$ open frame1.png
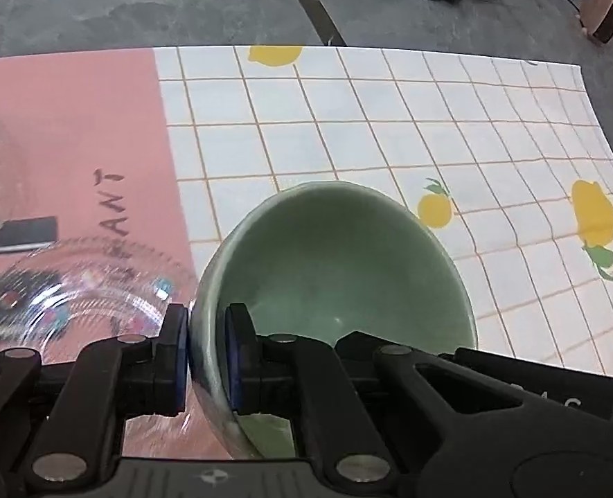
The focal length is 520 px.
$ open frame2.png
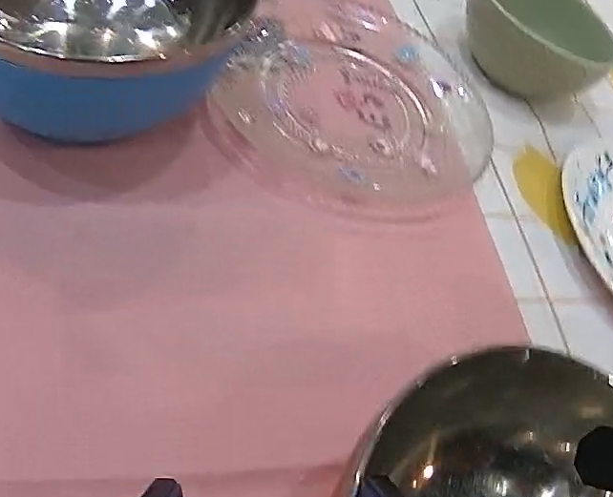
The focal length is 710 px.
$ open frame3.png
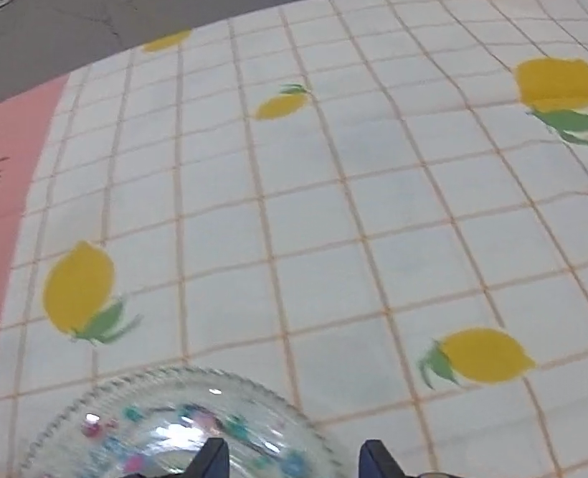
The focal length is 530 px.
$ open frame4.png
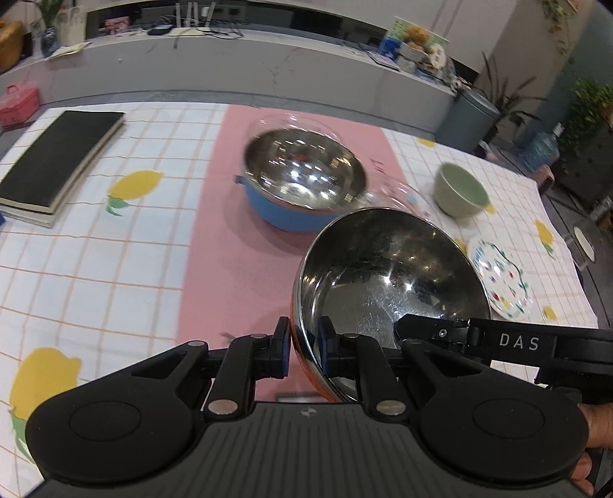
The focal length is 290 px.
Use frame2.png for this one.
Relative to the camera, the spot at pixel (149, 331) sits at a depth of 9.9 inches.
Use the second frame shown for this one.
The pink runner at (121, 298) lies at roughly 10.0 inches from the camera.
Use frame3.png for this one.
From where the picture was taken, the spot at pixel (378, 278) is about 10.5 inches away.
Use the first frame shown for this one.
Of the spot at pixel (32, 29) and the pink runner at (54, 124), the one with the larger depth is the spot at pixel (32, 29).
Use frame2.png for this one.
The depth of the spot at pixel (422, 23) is 17.2 inches.
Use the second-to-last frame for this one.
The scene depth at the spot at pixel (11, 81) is 54.7 inches.
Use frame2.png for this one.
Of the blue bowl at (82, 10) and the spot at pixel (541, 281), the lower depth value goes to the blue bowl at (82, 10).
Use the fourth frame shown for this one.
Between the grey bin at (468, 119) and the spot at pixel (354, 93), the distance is 25.7 inches.
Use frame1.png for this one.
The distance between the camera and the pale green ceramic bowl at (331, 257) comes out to 7.5 inches.
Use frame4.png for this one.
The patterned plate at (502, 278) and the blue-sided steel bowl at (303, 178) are 12.9 inches apart.
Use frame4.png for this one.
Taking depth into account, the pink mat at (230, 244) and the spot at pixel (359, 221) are 6.2 inches apart.
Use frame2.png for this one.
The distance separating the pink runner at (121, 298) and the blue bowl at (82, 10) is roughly 4.9 inches.
